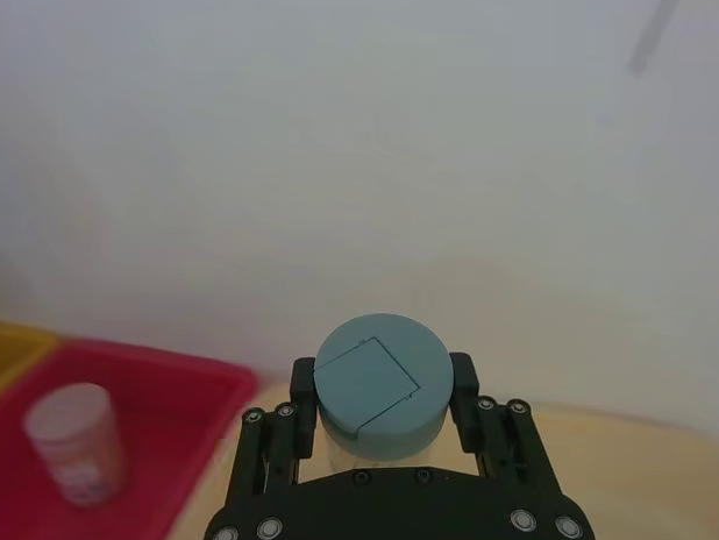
**Question:** Relative to the blue-grey lid located at 382,383, how far back does pixel 147,183 sit? Tell me briefly.
**Answer:** Close to 16.0 centimeters.

**Question:** Compute the depth of pixel 670,302 in camera coordinates. Tell me briefly.
**Answer:** I'd estimate 27.2 centimeters.

**Question:** How far does pixel 678,511 lie from the point of view of this shot? Tell me briefly.
**Answer:** 31.5 centimeters or so.

**Question:** Give me the difference in range between pixel 101,374 and pixel 491,38, the first being farther. Tell me briefly.
**Answer:** by 15.9 centimeters

**Question:** What's the distance to pixel 148,286 from the camera position? Tell me briefly.
**Answer:** 36.1 centimeters from the camera.

**Question:** Let me know the depth of pixel 14,224. Tell me briefly.
**Answer:** That's 35.7 centimeters.

